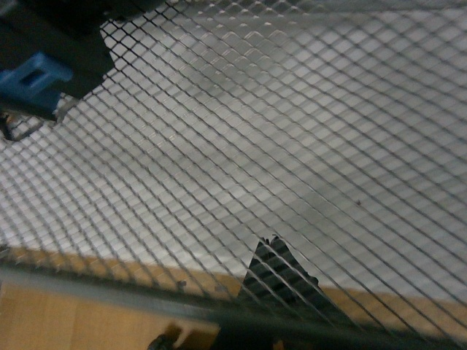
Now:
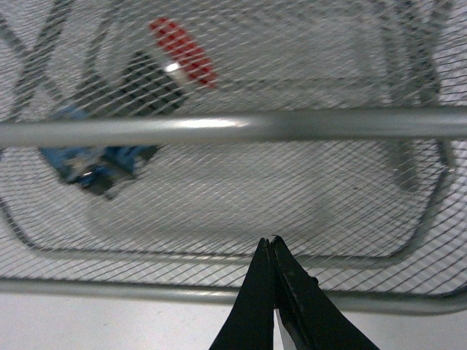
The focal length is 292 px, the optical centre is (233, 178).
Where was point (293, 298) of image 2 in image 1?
on the gripper
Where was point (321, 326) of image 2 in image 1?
on the gripper
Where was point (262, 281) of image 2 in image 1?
on the gripper
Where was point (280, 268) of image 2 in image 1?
on the gripper
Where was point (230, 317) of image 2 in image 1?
on the gripper
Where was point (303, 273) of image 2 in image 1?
on the gripper
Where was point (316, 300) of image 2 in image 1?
on the gripper
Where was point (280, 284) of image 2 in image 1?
on the gripper
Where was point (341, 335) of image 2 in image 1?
on the gripper
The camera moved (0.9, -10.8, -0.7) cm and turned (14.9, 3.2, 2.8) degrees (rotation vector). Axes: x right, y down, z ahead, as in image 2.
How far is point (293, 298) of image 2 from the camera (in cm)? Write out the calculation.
Match in image 1: it moves with the camera, so can't triangulate
Depth by eye ≈ 7.1 cm
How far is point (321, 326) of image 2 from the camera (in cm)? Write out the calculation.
Match in image 1: it moves with the camera, so can't triangulate
Depth by eye ≈ 6.3 cm
